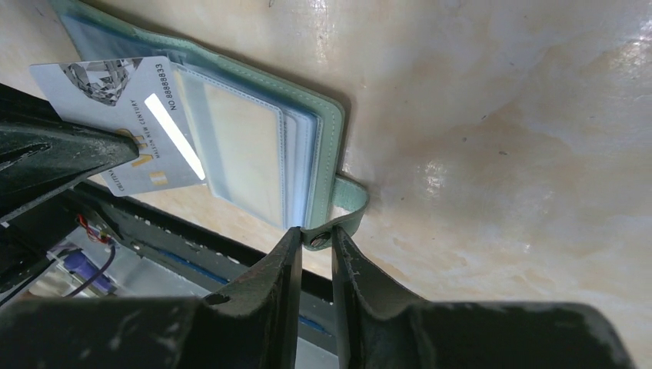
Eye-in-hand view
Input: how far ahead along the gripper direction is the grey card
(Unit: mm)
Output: 48 mm
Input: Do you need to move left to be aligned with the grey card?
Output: yes
